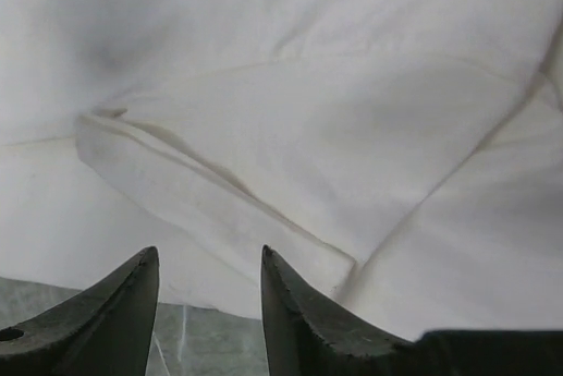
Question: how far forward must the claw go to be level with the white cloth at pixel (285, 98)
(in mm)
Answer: 104 mm

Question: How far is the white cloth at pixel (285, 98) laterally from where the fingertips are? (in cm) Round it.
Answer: 4 cm to the right

